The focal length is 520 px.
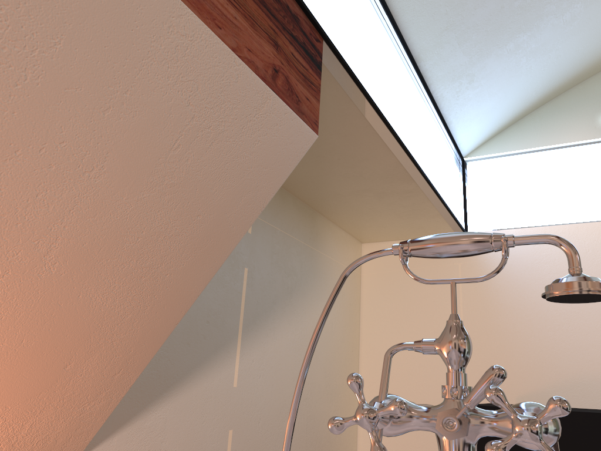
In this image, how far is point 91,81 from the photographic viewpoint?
1015 millimetres

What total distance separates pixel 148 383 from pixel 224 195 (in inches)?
35.9

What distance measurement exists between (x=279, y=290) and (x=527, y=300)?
171 cm

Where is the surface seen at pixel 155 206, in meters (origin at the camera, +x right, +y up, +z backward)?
(-0.36, 0.10, -1.29)

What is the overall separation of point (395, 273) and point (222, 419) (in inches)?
77.7

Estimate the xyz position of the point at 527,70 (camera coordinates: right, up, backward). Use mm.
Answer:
(1471, 1135, -3363)

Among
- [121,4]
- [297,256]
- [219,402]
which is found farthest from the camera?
[297,256]

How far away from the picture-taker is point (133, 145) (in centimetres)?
115

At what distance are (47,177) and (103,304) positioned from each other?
417mm

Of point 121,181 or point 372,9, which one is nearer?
point 121,181

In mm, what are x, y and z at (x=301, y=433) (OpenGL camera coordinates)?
(8, -1075, -2995)

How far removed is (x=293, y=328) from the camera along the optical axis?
2.99 meters

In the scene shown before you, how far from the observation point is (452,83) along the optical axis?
10.3ft

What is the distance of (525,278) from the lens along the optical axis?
347 centimetres

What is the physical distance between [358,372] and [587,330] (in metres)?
1.53

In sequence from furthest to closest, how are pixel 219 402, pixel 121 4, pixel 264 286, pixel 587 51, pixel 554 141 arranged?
pixel 554 141, pixel 587 51, pixel 264 286, pixel 219 402, pixel 121 4

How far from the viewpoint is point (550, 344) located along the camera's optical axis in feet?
10.8

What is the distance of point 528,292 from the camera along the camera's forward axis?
3.44m

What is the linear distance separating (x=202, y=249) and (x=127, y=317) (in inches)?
11.0

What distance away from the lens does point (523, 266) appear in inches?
138

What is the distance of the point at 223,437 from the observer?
7.69 ft

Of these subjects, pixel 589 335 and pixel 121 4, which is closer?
pixel 121 4

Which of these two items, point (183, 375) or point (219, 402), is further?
point (219, 402)
